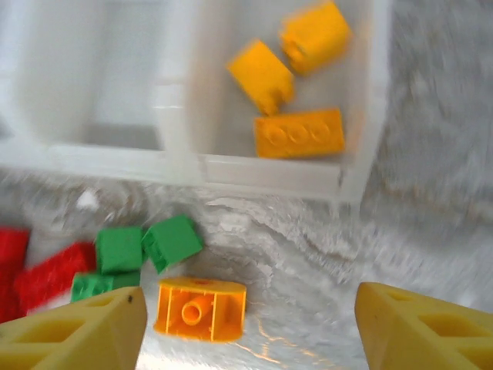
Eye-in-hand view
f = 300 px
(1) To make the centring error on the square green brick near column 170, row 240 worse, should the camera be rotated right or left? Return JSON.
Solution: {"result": "right"}
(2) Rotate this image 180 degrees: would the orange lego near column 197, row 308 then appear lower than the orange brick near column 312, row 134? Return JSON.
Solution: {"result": "no"}
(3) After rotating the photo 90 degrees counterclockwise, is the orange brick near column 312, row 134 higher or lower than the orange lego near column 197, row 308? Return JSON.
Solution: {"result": "higher"}
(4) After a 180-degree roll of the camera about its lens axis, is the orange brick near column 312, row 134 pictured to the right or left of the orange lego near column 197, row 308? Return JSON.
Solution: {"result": "left"}
